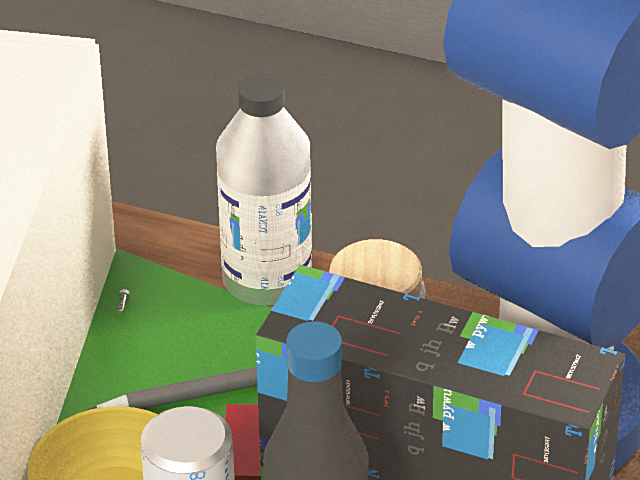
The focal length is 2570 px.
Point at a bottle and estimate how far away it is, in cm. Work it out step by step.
Location: (263, 194)
Opposite edges: (218, 190), (310, 187)
Size in pixels = √((310 − 218)² + (190 − 187)²) = 92 px
Actual size ≈ 6.1 cm
Distance from the camera = focal length × actual size ÷ size in pixels = 2570 × 6.1 ÷ 92 = 170.4 cm
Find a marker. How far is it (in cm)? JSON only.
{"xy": [185, 390], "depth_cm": 168.5}
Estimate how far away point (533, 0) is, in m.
1.42
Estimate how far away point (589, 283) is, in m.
1.51
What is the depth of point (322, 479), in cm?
143.9
